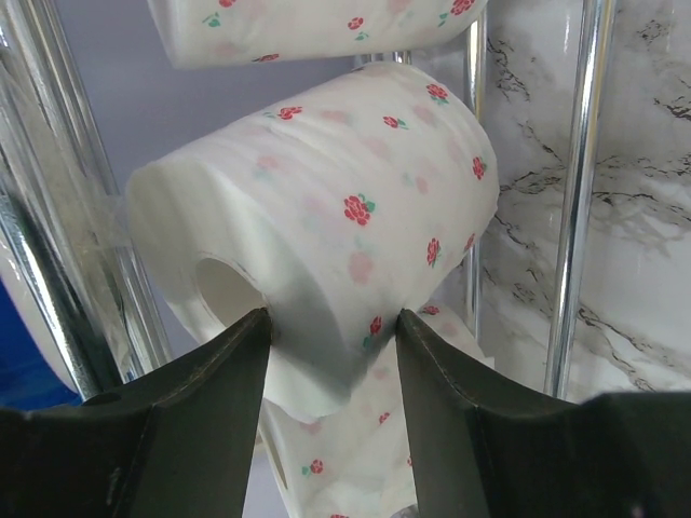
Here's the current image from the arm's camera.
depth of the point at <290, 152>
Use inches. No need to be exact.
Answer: 5
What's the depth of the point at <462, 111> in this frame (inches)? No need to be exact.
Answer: 7
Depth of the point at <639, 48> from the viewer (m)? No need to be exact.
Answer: 0.15
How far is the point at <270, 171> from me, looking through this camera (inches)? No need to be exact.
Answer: 5
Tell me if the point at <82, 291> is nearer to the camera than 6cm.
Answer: no
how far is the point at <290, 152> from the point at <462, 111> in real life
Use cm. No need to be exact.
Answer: 8
